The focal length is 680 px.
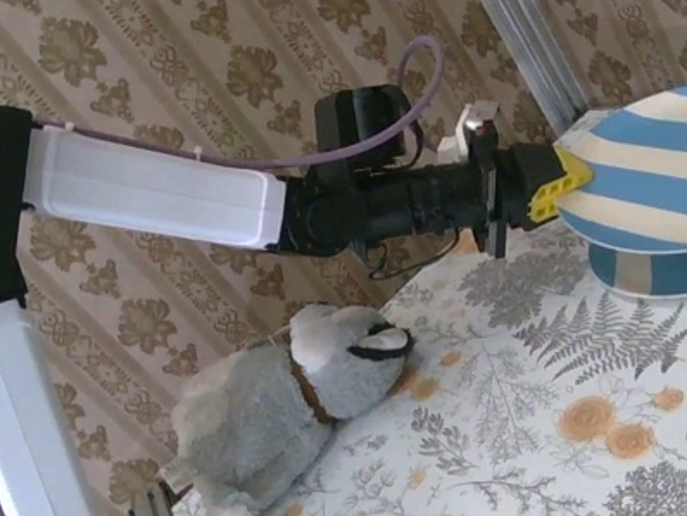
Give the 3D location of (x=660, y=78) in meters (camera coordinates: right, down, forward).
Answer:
(0.369, -0.208, 0.802)

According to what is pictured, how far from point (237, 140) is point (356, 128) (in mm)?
284

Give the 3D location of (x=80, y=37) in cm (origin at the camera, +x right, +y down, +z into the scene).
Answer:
(-27.4, -22.9, 71.3)

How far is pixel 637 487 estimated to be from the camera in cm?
40.5

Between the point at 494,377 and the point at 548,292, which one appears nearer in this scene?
the point at 494,377

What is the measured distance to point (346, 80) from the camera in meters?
0.830

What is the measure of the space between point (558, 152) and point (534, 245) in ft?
0.496

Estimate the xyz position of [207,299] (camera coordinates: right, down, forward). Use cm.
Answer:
(-16.1, 5.0, 79.9)

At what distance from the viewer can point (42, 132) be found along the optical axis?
0.415 m

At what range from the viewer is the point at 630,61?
82.0 centimetres

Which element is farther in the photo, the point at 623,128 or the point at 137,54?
the point at 137,54

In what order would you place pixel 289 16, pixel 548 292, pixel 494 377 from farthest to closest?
pixel 289 16, pixel 548 292, pixel 494 377

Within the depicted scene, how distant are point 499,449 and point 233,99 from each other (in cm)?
49.3

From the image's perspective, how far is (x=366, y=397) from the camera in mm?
624

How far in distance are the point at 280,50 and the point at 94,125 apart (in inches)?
8.92

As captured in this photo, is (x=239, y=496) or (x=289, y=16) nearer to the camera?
(x=239, y=496)

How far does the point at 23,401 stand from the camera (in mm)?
413

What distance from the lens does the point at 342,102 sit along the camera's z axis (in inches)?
21.32

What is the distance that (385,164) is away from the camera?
0.558 m

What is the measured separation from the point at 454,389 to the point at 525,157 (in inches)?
8.15

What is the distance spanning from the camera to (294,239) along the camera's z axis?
507 millimetres

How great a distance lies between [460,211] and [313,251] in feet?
0.424

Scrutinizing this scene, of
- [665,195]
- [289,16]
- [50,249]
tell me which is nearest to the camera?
[665,195]
